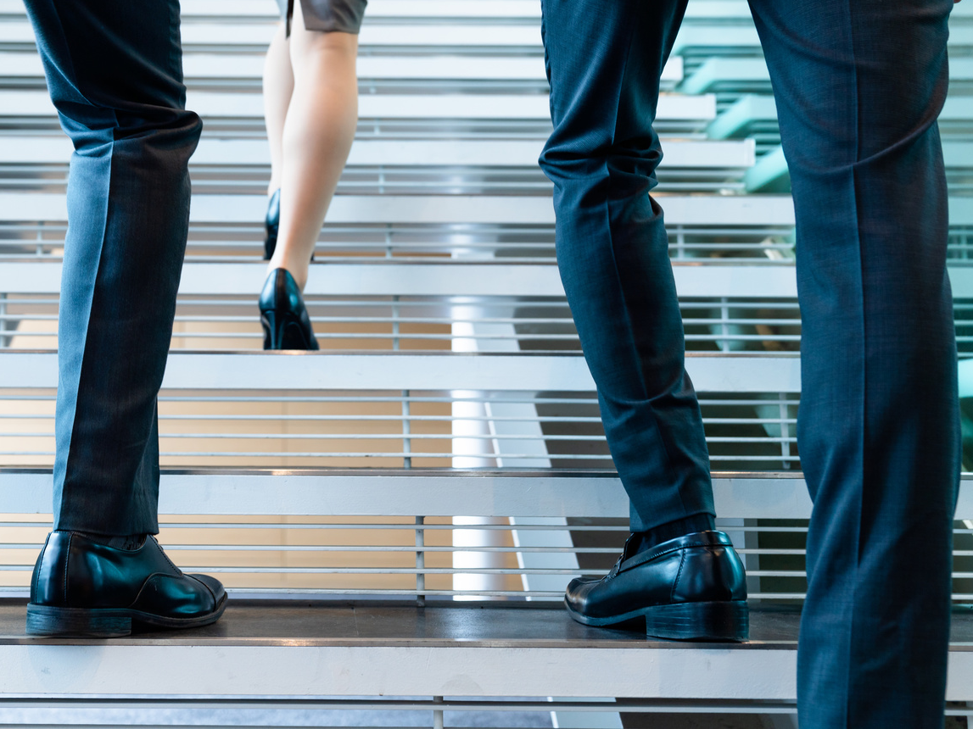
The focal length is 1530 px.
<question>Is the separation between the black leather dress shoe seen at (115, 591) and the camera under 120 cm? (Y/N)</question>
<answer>N.</answer>
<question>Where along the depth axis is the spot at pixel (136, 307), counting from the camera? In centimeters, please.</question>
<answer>About 172.2 cm.</answer>
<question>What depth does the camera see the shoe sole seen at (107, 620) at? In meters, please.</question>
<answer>About 1.737 m.</answer>
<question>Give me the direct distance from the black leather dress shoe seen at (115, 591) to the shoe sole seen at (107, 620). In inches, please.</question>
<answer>About 1.5 in.</answer>
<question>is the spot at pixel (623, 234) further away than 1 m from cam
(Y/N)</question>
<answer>Y.</answer>
